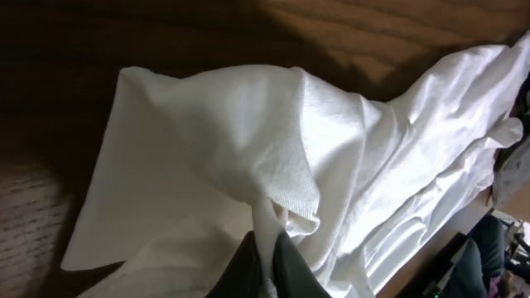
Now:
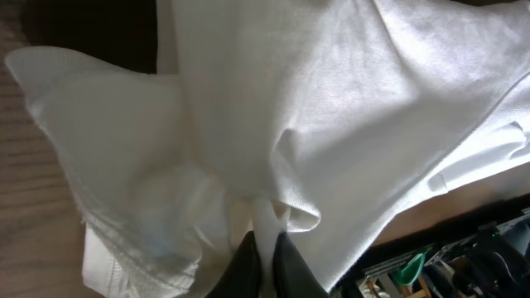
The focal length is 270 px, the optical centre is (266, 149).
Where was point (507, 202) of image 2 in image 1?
[437, 257]
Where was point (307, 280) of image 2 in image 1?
on the gripper
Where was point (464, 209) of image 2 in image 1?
[404, 283]
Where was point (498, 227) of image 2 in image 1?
[438, 285]
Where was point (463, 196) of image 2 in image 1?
[398, 278]
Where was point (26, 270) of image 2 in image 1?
out of view
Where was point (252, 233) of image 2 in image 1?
on the gripper
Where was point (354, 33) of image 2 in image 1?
hidden
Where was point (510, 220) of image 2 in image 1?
[444, 276]
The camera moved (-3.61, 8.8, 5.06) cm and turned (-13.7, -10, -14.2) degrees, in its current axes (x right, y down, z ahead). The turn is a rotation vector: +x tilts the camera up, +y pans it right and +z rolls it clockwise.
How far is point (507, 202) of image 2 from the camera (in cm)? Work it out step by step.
Match in image 1: (437, 257)
Lens distortion: small
Without the rotation = (437, 257) rotated by (13.7, 10, 14.2) degrees = (465, 241)
Shift in x = 465 − 507 = -42 px
Pixels from centre = 465 − 266 = 199 px
Depth = (focal length × move right − pixels from centre × move ahead) / shift = (270 × (-3.61) − 199 × 5.06) / (-42) = (-974.7 − 1006.94) / (-42) = -1981.64 / (-42) = 47.2 cm
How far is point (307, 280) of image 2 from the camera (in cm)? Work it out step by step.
Match in image 1: it moves with the camera, so can't triangulate
Estimated depth ≈ 6.0 cm
